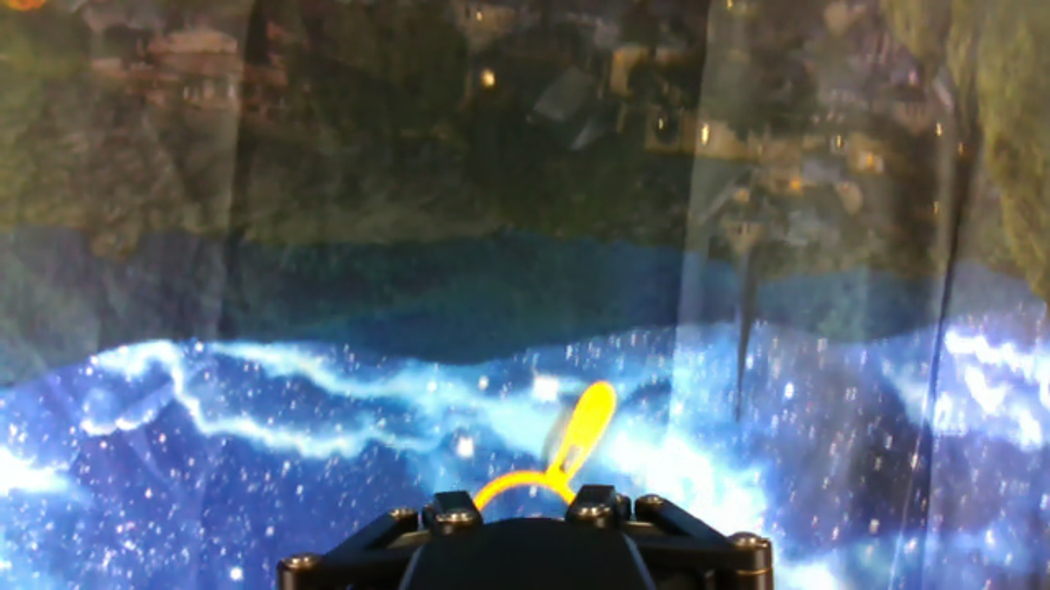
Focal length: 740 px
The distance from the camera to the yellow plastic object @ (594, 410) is 35.9 cm.
